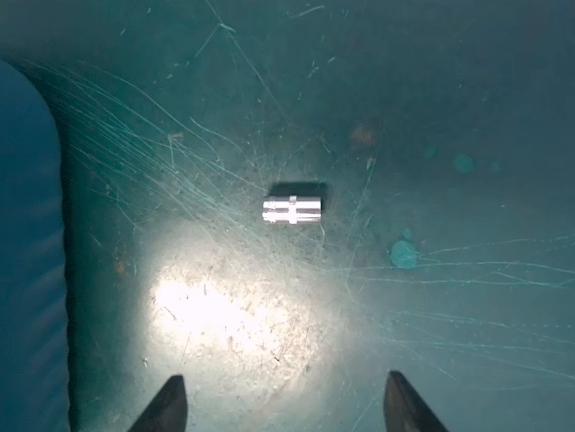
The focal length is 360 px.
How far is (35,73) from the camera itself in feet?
0.538

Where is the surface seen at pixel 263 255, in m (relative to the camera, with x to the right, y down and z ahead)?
(-0.012, 0.017, 0.172)

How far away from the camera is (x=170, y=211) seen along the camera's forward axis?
0.172 meters

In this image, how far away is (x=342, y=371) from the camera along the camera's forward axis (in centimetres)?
18.1

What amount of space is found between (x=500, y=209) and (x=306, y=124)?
0.093m

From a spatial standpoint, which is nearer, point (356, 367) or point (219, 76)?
point (219, 76)

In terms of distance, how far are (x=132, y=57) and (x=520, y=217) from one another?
0.187m

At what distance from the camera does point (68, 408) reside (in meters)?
0.188

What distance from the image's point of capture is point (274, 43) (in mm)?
154

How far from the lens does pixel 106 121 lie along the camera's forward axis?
16.6 centimetres

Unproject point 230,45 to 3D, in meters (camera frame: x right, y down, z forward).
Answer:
(-0.026, -0.071, 0.155)

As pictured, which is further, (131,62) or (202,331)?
(202,331)

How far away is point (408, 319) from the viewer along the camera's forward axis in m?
0.172

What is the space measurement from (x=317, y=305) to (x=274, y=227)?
41 millimetres

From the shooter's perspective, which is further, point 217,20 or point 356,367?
point 356,367

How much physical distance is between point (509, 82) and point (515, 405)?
5.51 inches

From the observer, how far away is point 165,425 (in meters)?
0.079
